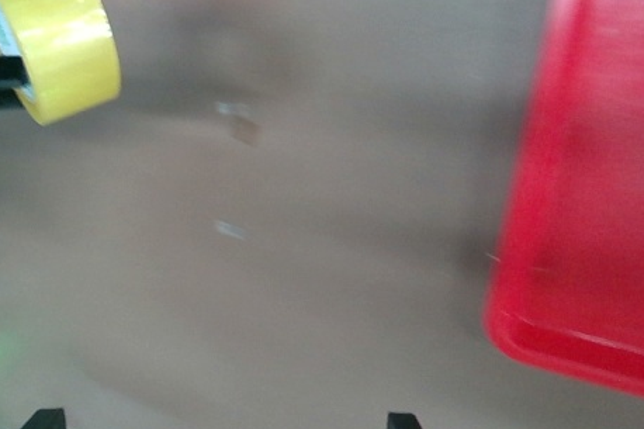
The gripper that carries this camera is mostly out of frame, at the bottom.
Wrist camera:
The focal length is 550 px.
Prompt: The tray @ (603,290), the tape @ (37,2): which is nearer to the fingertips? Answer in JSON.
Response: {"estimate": "tape"}

